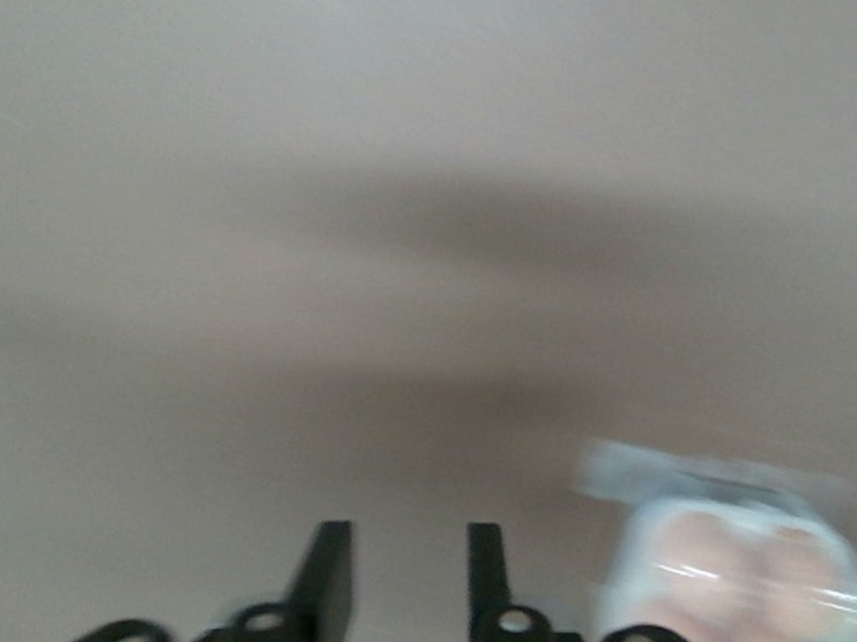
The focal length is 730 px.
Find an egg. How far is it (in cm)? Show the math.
Position in the image: (702, 568)
Edges: (669, 593), (741, 536)
Apparent size = √((741 - 669)² + (593 - 536)²) = 92 px
True size ≈ 4.4 cm
Distance from the camera = focal length · true size / apparent size = 730 · 4.4 / 92 = 34.9 cm
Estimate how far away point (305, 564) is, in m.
0.139
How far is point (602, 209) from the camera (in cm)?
32.7
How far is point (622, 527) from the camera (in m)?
0.375
